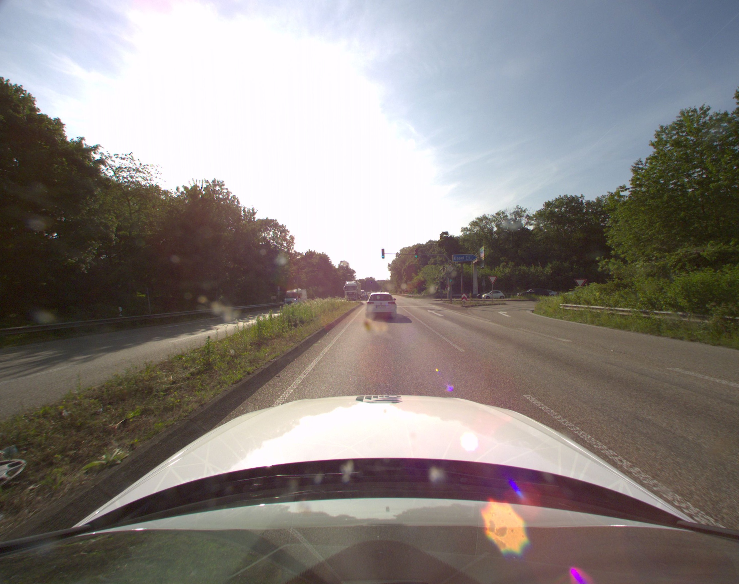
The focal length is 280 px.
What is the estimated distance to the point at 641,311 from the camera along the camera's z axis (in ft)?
36.0

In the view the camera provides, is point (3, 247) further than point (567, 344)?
Yes

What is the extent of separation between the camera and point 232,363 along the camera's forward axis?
5292 millimetres

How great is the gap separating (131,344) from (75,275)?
1692 centimetres

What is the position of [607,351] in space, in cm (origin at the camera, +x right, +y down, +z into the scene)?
(582, 152, 692)

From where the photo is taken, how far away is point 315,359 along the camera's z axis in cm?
634

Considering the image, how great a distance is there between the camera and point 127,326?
16.9 metres

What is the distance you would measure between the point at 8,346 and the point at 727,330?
2534 cm

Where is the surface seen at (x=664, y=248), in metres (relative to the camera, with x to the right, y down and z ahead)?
(15.41, -2.18, 14.69)

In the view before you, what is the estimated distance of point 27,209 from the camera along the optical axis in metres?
13.2

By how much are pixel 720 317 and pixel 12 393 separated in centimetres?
1677

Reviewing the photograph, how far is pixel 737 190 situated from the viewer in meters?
12.1

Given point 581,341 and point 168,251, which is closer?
point 581,341

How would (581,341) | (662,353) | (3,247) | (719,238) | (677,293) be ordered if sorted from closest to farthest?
(662,353)
(581,341)
(677,293)
(719,238)
(3,247)

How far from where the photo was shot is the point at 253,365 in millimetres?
5140

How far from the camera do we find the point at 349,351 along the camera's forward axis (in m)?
7.02

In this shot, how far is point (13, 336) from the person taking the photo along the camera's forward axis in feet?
39.3

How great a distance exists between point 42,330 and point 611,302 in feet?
85.6

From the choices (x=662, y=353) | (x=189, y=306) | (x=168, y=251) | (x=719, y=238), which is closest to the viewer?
(x=662, y=353)

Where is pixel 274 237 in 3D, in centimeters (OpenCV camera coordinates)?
(-1903, -987, 5255)

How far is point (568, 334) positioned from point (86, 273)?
2968cm

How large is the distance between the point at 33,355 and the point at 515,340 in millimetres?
15040
